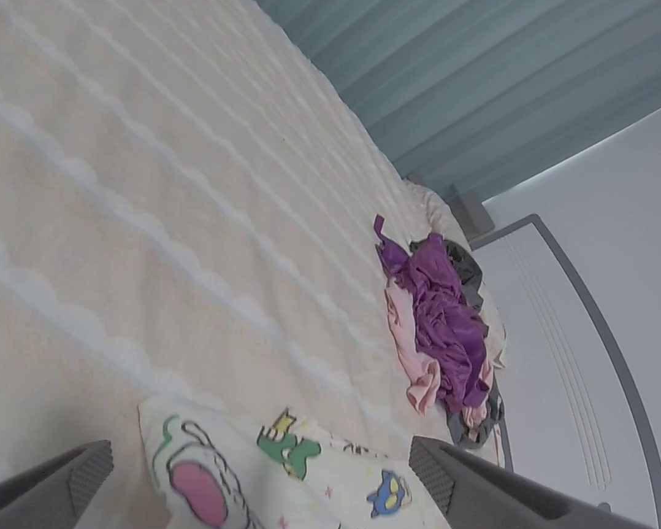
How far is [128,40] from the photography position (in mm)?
246

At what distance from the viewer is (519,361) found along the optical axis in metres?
1.048

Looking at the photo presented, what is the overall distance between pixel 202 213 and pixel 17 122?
142 millimetres

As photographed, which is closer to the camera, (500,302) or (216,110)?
(216,110)

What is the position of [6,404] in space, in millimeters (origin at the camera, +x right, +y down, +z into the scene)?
(-122, 53, 75)

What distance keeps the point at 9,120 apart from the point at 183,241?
0.450ft

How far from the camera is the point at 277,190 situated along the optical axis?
346 millimetres

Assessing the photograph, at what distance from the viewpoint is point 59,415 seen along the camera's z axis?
0.092m

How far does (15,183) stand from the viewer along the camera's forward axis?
0.111 m

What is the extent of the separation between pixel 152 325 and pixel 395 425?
0.299 meters

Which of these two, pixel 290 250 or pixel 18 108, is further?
pixel 290 250

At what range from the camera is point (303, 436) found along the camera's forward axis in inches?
7.61

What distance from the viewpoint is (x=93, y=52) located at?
0.198 meters

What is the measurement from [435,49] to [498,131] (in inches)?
20.78

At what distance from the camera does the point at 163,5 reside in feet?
1.140

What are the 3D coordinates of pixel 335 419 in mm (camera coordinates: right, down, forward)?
(8, 129, 252)

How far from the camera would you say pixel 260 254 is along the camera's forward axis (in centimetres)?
26.7

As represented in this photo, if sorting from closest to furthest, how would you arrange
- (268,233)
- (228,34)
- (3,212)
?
1. (3,212)
2. (268,233)
3. (228,34)

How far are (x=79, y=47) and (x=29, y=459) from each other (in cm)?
30.2

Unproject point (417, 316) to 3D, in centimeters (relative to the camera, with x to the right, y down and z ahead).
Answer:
(13.7, 8.0, 49.9)

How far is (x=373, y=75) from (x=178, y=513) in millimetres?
1555

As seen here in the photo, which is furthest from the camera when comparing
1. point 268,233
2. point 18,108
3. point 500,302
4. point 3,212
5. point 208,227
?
point 500,302
